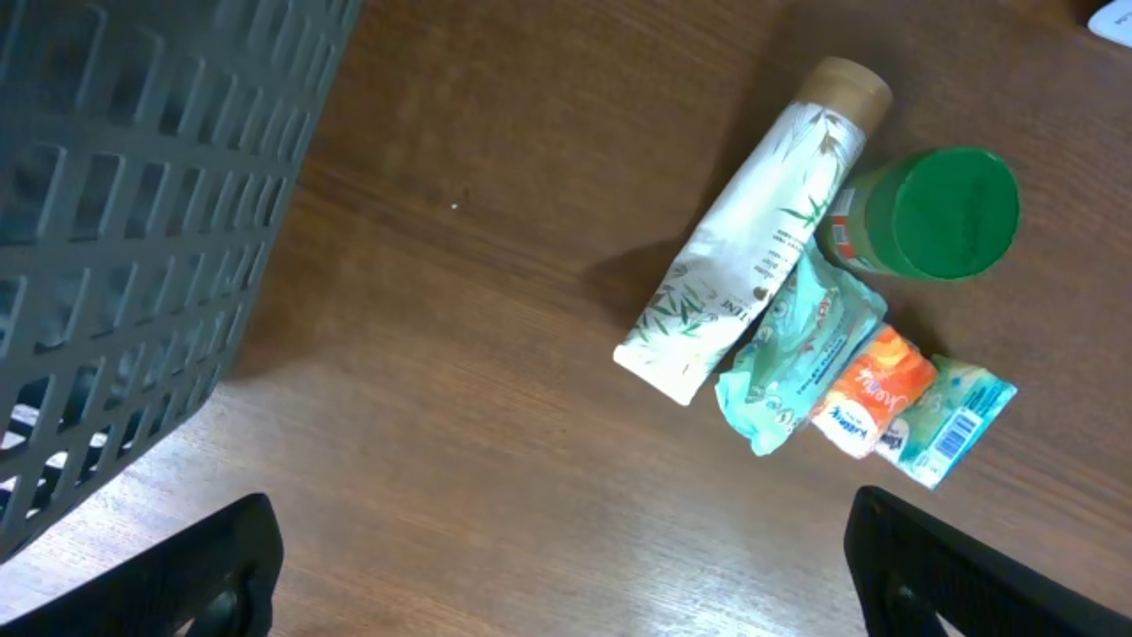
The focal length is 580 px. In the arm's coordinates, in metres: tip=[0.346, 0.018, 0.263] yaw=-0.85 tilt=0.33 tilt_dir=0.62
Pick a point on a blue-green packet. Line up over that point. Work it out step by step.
Blue-green packet: at (929, 439)
Spot straight below the gripper: (550, 319)
Error right in the picture: about 0.222 m
Error up in the picture: about -0.064 m
Picture right, in the arm's axes = (cos(yaw), sin(yaw)) = (cos(-0.85), sin(-0.85)) = (0.660, -0.751)
Picture up, in the arm's axes = (-sin(yaw), cos(yaw)) = (0.751, 0.660)
Move = error right * picture right + error up * picture up = 0.222 * (0.660, -0.751) + (-0.064) * (0.751, 0.660) = (0.098, -0.209) m
New position = tip + move = (0.346, 0.018) + (0.098, -0.209) = (0.444, -0.191) m
Length of the move = sqrt(0.098^2 + (-0.209)^2) = 0.231 m
Already lined up (within 0.02 m)? 0.231 >= 0.02, so no
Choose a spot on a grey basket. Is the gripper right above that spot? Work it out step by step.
Grey basket: at (163, 91)
Spot straight below the gripper: (550, 319)
Error right in the picture: about -0.119 m
Error up in the picture: about 0.091 m
Picture right, in the arm's axes = (cos(yaw), sin(yaw)) = (cos(-0.85), sin(-0.85)) = (0.660, -0.751)
Picture up, in the arm's axes = (-sin(yaw), cos(yaw)) = (0.751, 0.660)
Move = error right * picture right + error up * picture up = -0.119 * (0.660, -0.751) + 0.091 * (0.751, 0.660) = (-0.010, 0.149) m
New position = tip + move = (0.346, 0.018) + (-0.010, 0.149) = (0.336, 0.167) m
Length of the move = sqrt((-0.010)^2 + 0.149^2) = 0.149 m
Lined up (within 0.02 m)? 0.149 >= 0.02, so no
